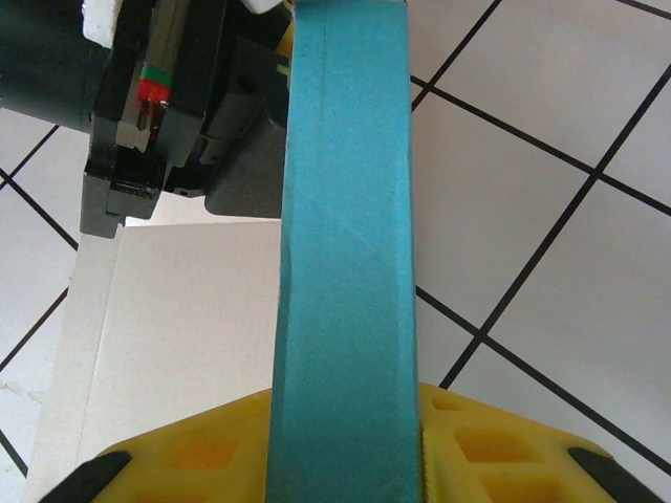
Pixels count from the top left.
> What's the depth to the spot at pixel column 373, row 342? Reply in plain English.
It's 7.2 cm away.
> Measured from the camera, is the spot at pixel column 582, row 74 farther than the spot at pixel column 280, row 60? (yes/no)
Yes
> Find the depth of the spot at pixel column 403, row 25. Reply in plain English.
The depth is 9.4 cm.
